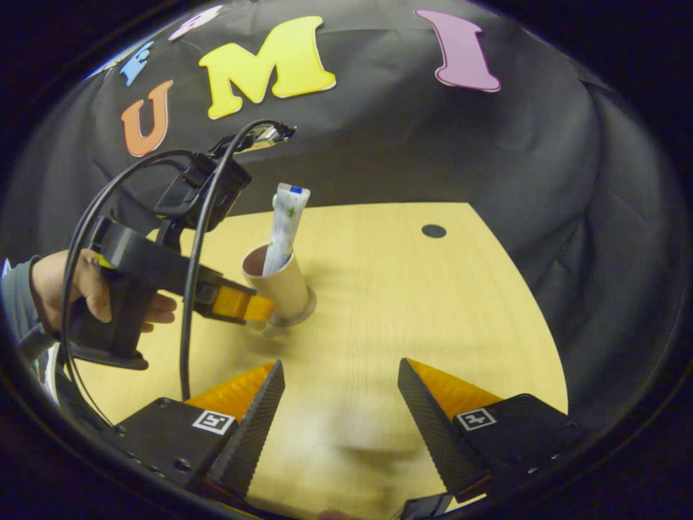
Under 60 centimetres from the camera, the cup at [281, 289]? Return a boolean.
True
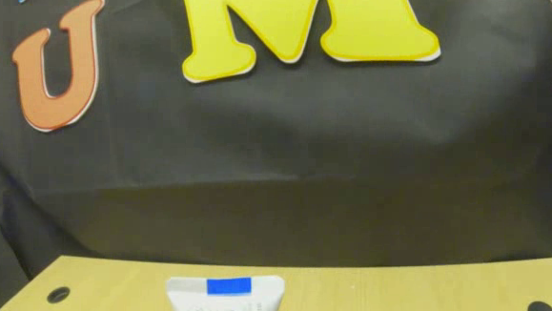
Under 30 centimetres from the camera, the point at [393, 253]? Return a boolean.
False
